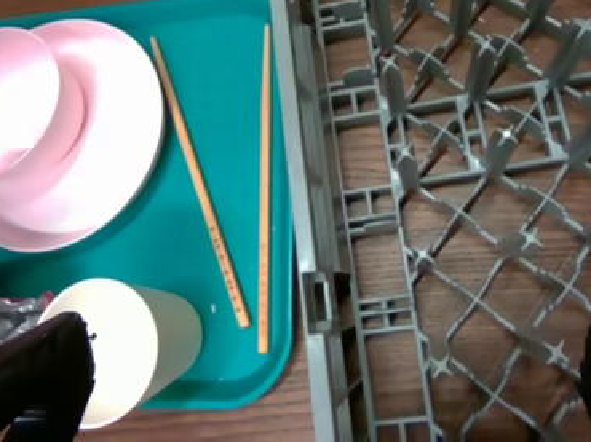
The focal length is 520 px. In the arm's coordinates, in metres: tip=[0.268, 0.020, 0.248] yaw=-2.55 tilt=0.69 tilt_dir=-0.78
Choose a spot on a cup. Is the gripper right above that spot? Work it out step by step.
Cup: at (142, 321)
Spot straight below the gripper: (397, 301)
Offset right in the picture ≈ -0.133 m
Offset up in the picture ≈ -0.011 m
Picture right, in the arm's axes = (cos(yaw), sin(yaw)) = (cos(-2.55), sin(-2.55)) = (-0.830, -0.558)
Picture up, in the arm's axes = (-sin(yaw), cos(yaw)) = (0.558, -0.830)
Move = offset right × picture right + offset up × picture up = -0.133 × (-0.830, -0.558) + (-0.011) × (0.558, -0.830) = (0.104, 0.083) m
Target = tip + move = (0.268, 0.020) + (0.104, 0.083) = (0.372, 0.103) m
Distance to move = √(0.104² + 0.083²) = 0.133 m
Lined up (within 0.02 m)? 0.133 ≥ 0.02, so no
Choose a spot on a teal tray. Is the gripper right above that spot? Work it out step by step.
Teal tray: at (150, 251)
Spot straight below the gripper: (397, 301)
Offset right in the picture ≈ -0.178 m
Offset up in the picture ≈ 0.032 m
Picture right, in the arm's axes = (cos(yaw), sin(yaw)) = (cos(-2.55), sin(-2.55)) = (-0.830, -0.558)
Picture up, in the arm's axes = (-sin(yaw), cos(yaw)) = (0.558, -0.830)
Move = offset right × picture right + offset up × picture up = -0.178 × (-0.830, -0.558) + 0.032 × (0.558, -0.830) = (0.166, 0.073) m
Target = tip + move = (0.268, 0.020) + (0.166, 0.073) = (0.434, 0.093) m
Distance to move = √(0.166² + 0.073²) = 0.181 m
Lined up (within 0.02 m)? 0.181 ≥ 0.02, so no
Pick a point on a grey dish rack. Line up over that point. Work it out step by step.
Grey dish rack: at (583, 179)
Spot straight below the gripper: (397, 301)
Offset right in the picture ≈ 0.120 m
Offset up in the picture ≈ 0.077 m
Picture right, in the arm's axes = (cos(yaw), sin(yaw)) = (cos(-2.55), sin(-2.55)) = (-0.830, -0.558)
Picture up, in the arm's axes = (-sin(yaw), cos(yaw)) = (0.558, -0.830)
Move = offset right × picture right + offset up × picture up = 0.120 × (-0.830, -0.558) + 0.077 × (0.558, -0.830) = (-0.057, -0.131) m
Target = tip + move = (0.268, 0.020) + (-0.057, -0.131) = (0.211, -0.111) m
Distance to move = √((-0.057)² + (-0.131)²) = 0.143 m
Already lined up (within 0.02 m)? 0.143 ≥ 0.02, so no
